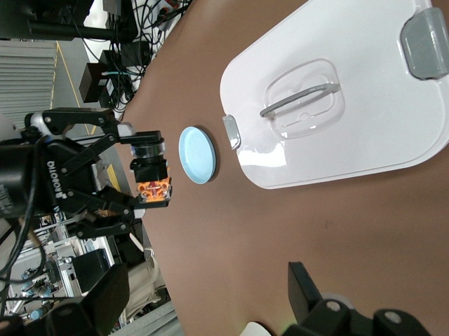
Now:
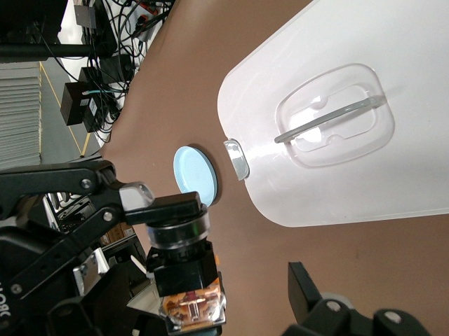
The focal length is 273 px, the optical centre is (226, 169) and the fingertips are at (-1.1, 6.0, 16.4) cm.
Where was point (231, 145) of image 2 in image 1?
[228, 120]
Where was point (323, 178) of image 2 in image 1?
[295, 147]
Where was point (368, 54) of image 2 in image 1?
[329, 51]
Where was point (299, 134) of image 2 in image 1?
[279, 110]
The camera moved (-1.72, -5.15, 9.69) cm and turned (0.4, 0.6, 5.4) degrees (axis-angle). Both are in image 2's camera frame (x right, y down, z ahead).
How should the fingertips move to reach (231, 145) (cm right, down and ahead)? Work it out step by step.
Same point in image 1: (228, 120)
Lens distortion: small
Without the rotation = (228, 120) rotated by (-0.4, -0.6, -5.4) degrees = (221, 122)
Parallax in y = 122 − 145 = -23 px
Pixels from centre = 122 − 169 = -47 px
Depth = (focal length × move down − pixels from centre × move ahead) ÷ parallax = (273 × (-5.15) − (-47) × 9.69) ÷ (-23) = (-1405.95 − (-455.43)) ÷ (-23) = -950.52 ÷ (-23) = 41.3 cm
Right of the camera ≈ 0.9 cm
Down from the camera ≈ -3.5 cm
Offset = (right, down, depth) − fingertips = (0.9, -3.5, 41.3) − (-1.1, 6.0, 16.4) = (2.0, -9.5, 24.9) cm
Between the fingers? no
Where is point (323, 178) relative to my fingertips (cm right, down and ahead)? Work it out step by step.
Same point in image 1: (295, 147)
Lens distortion: small
Without the rotation = (295, 147) rotated by (-0.4, -0.6, -5.4) degrees = (290, 143)
Parallax in y = 143 − 178 = -35 px
Pixels from centre = 143 − 169 = -26 px
Depth = (focal length × move down − pixels from centre × move ahead) ÷ parallax = (273 × (-5.15) − (-26) × 9.69) ÷ (-35) = (-1405.95 − (-251.94)) ÷ (-35) = -1154.01 ÷ (-35) = 33.0 cm
Right of the camera = (x − centre x) × depth ÷ focal length = (323 − 226) × 33.0 ÷ 273 = 11.7 cm
Down from the camera = (y − centre y) × depth ÷ focal length = (178 − 169) × 33.0 ÷ 273 = 1.1 cm
Offset = (right, down, depth) − fingertips = (11.7, 1.1, 33.0) − (-1.1, 6.0, 16.4) = (12.8, -4.9, 16.6) cm
Between the fingers? no
